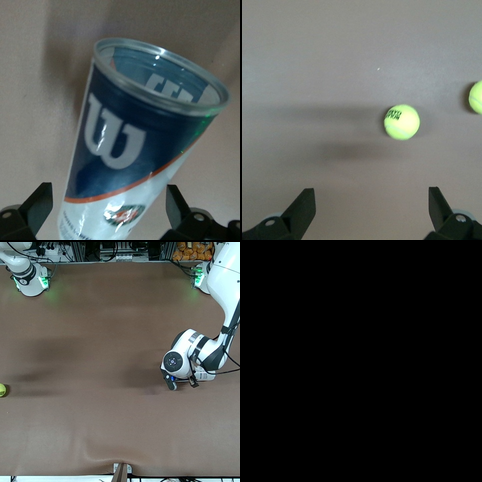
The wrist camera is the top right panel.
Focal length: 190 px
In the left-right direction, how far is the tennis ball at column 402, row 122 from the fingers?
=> 4.5 centimetres to the right
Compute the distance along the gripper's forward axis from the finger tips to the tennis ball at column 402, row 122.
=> 19.1 centimetres
